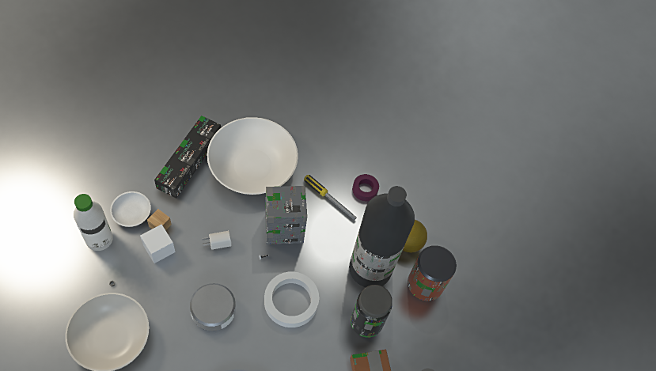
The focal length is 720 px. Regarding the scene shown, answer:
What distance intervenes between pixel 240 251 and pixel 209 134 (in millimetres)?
267

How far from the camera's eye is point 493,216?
5.047ft

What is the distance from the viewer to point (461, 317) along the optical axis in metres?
1.420

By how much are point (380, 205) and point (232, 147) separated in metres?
0.461

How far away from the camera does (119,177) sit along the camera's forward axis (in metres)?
1.503

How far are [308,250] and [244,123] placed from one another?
0.312 m

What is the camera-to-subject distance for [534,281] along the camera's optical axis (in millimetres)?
1473

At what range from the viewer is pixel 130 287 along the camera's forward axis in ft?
4.557

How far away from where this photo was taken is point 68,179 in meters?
1.491

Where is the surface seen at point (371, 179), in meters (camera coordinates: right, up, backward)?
(0.092, 0.012, -1.533)

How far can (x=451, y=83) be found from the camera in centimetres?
170.5

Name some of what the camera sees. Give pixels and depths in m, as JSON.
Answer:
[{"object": "screwdriver", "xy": [324, 193], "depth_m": 1.511}, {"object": "box", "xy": [286, 214], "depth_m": 1.362}, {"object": "bowl", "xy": [252, 155], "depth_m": 1.554}]

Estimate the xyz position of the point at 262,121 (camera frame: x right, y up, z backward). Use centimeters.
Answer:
(-14.1, 13.8, -155.3)

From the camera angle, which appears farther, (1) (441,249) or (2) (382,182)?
(2) (382,182)

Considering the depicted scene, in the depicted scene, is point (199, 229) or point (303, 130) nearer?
point (199, 229)

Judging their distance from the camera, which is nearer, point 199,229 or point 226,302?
point 226,302

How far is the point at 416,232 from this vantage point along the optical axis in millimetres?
1428

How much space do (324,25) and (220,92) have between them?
320mm
